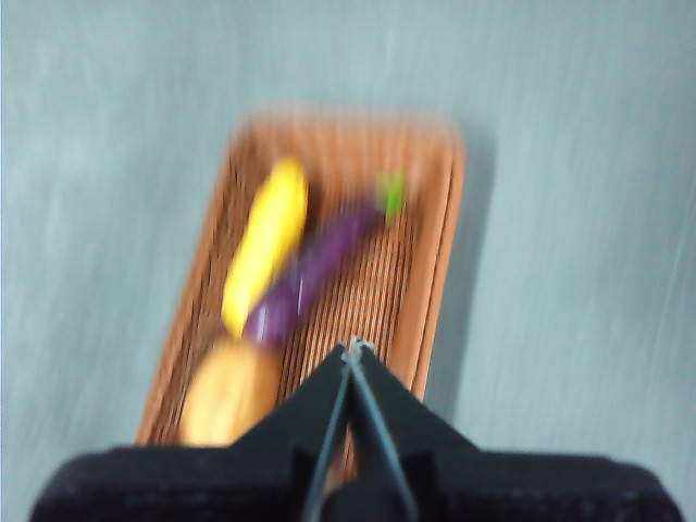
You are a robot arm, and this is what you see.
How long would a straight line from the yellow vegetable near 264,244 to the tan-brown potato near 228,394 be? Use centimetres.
11.0
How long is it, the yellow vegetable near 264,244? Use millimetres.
150
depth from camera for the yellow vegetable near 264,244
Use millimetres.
367
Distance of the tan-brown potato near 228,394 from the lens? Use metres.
0.324
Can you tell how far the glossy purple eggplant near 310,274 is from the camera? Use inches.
13.3
